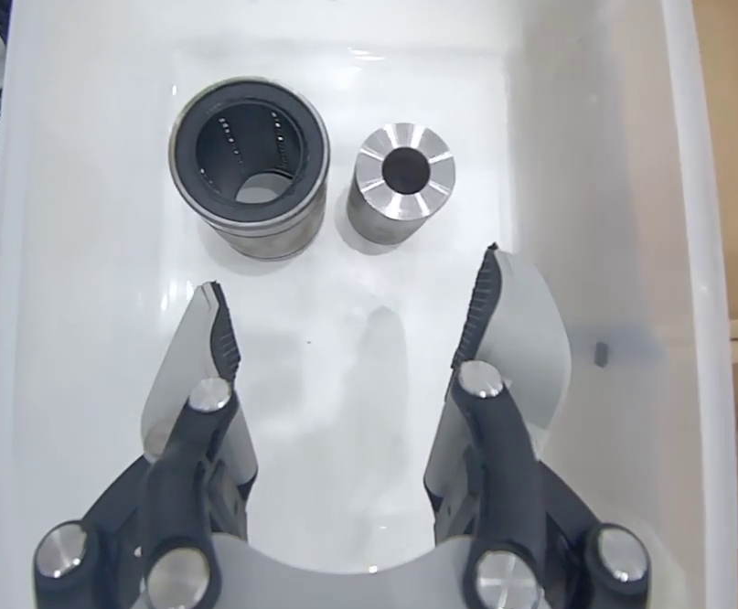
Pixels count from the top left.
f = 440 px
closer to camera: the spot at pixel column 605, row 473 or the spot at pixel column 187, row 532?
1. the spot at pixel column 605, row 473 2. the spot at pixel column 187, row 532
2
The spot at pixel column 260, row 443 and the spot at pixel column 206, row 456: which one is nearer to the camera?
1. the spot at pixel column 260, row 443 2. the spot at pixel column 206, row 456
2
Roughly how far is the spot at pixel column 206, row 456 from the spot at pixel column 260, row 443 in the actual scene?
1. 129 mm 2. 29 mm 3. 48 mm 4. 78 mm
1
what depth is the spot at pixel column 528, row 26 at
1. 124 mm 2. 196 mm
2
